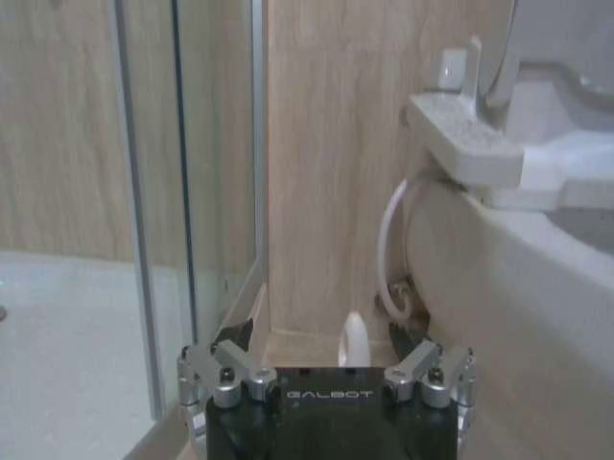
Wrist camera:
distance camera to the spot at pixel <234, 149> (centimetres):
61.5
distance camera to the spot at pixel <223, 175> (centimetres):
58.1
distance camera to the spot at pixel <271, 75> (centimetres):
70.4
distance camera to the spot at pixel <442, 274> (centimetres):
51.0
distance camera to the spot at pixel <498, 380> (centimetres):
40.2
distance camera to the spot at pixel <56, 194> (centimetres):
76.9
